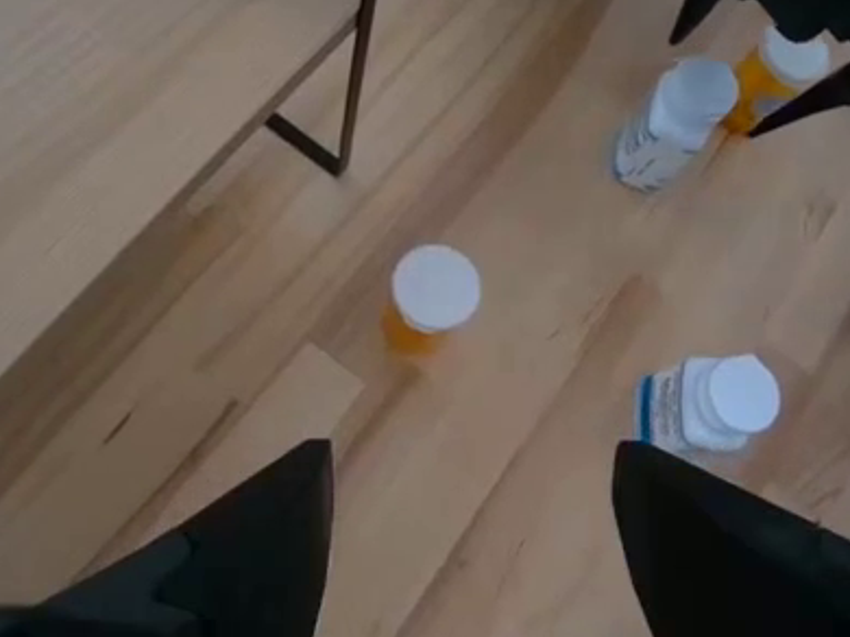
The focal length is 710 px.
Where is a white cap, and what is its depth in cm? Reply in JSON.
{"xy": [436, 282], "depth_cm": 35.5}
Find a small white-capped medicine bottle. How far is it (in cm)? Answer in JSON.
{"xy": [711, 400], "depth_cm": 35.0}
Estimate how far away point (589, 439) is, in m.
0.420
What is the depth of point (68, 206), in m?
0.252
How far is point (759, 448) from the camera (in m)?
0.438
